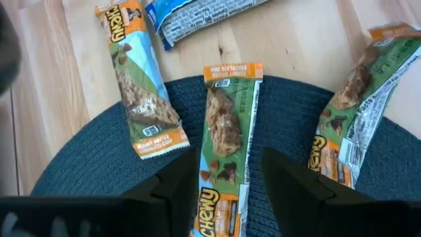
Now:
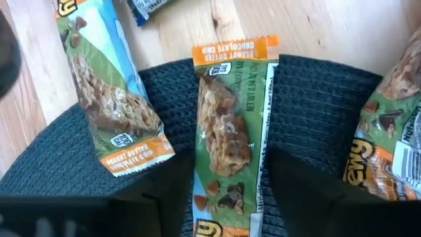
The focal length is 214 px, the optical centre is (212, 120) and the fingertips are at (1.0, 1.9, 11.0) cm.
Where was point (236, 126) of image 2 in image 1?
[231, 122]
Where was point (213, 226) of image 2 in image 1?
[213, 193]
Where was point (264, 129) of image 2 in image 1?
[251, 125]
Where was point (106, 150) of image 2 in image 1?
[138, 138]
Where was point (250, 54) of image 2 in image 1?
[244, 73]
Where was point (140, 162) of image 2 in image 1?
[162, 148]
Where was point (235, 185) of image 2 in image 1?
[230, 164]
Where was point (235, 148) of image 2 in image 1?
[230, 137]
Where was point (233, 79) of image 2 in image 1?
[231, 90]
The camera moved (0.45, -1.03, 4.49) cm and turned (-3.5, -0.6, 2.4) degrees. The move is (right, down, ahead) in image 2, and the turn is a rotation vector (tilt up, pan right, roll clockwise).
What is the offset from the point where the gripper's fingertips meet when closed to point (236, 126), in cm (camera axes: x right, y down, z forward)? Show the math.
In image 1: (231, 122)
Lens distortion: small
Corrected for the turn = (231, 122) rotated by (3.5, 0.6, -2.4) degrees = (233, 108)
Shift in y = 108 - 126 = -18 px
Pixels from centre = 108 - 120 = -12 px
Depth = (focal length * move down - pixels from centre * move ahead) / shift = (214 * (-1.03) - (-12) * 4.49) / (-18) = (-220.42 - (-53.88)) / (-18) = -166.54 / (-18) = 9.3 cm
Right of the camera = (x - centre x) * depth / focal length = (236 - 212) * 9.3 / 214 = 1.0 cm
Down from the camera = (y - centre y) * depth / focal length = (126 - 120) * 9.3 / 214 = 0.3 cm
Offset = (right, down, depth) - fingertips = (1.0, 0.3, 9.3) - (1.0, 1.9, 11.0) = (0.0, -1.6, -1.7) cm
Is that point where the fingertips would close? no
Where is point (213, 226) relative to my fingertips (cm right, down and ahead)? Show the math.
In image 1: (213, 193)
Lens distortion: small
Corrected for the turn = (213, 193) rotated by (3.5, 0.6, -2.4) degrees = (218, 179)
Shift in y = 179 - 226 = -47 px
Pixels from centre = 179 - 120 = 59 px
Depth = (focal length * move down - pixels from centre * move ahead) / shift = (214 * (-1.03) - 59 * 4.49) / (-47) = (-220.42 - 264.91) / (-47) = -485.33 / (-47) = 10.3 cm
Right of the camera = (x - centre x) * depth / focal length = (213 - 212) * 10.3 / 214 = 0.0 cm
Down from the camera = (y - centre y) * depth / focal length = (226 - 120) * 10.3 / 214 = 5.1 cm
Offset = (right, down, depth) - fingertips = (0.0, 5.1, 10.3) - (1.0, 1.9, 11.0) = (-1.0, 3.2, -0.7) cm
Is that point where the fingertips would close? no
